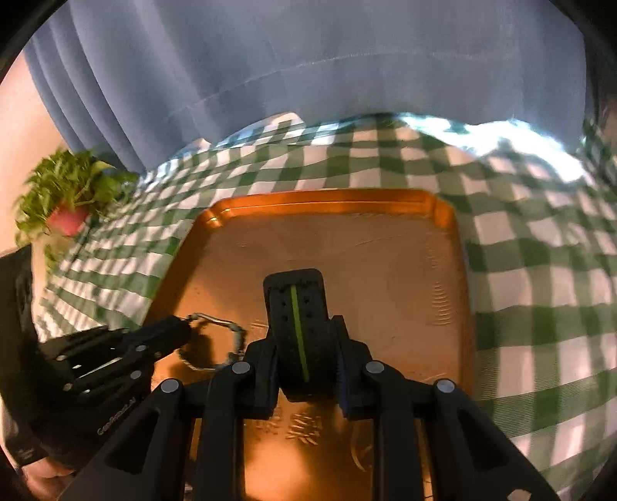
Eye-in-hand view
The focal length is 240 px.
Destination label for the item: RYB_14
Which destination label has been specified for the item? RYB_14
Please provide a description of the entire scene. A black gripper holds a black item with a green stripe above a copper-coloured tray, on which a thin, curved object is also resting. The tray sits on a green and white checked cloth. A leafy plant in a reddish pot stands to the left, and a blue-grey fabric hangs in the background.
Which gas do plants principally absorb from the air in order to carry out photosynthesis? Plants principally absorb carbon dioxide for photosynthesis.
Please report the distance between the lens and the black-and-green watch strap @ x=296, y=308. Use centimetres. 9.8
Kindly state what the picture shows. The picture shows a black gripper holding a black item with a green stripe over a copper-coloured tray on a checked cloth.
